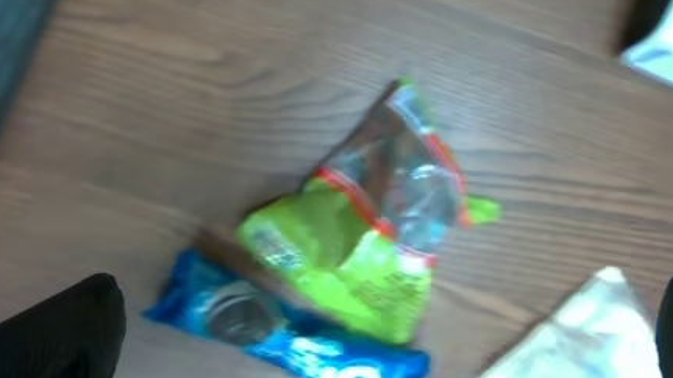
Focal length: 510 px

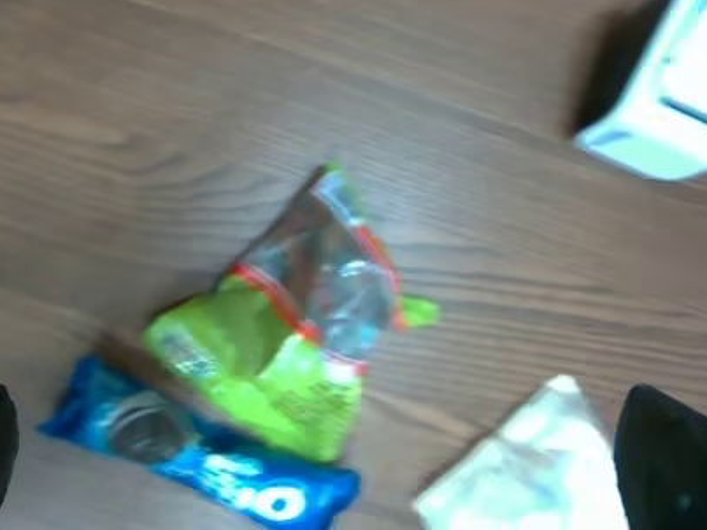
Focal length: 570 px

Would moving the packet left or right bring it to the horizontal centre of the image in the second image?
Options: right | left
right
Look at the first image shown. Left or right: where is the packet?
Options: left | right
left
